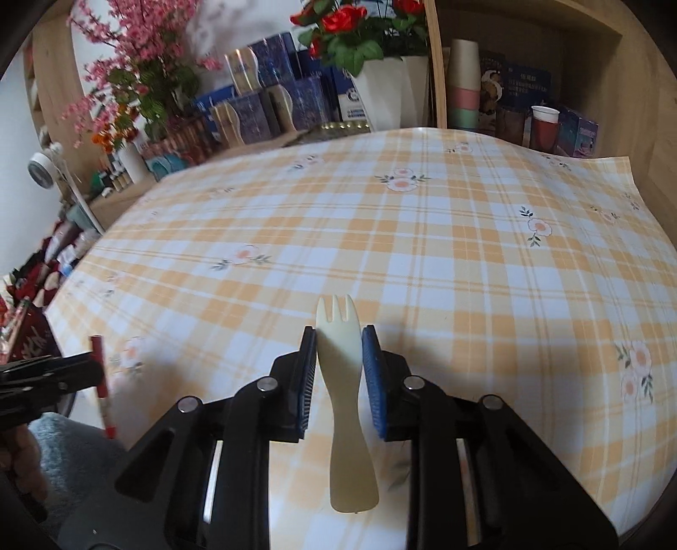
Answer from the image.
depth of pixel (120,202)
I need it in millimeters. 882
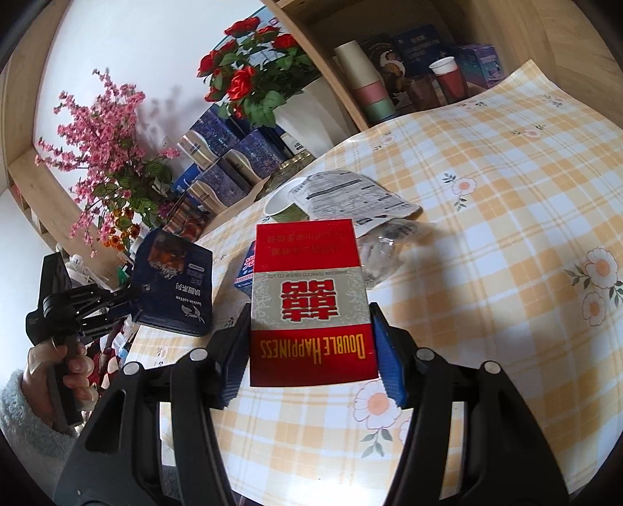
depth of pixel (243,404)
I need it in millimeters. 206
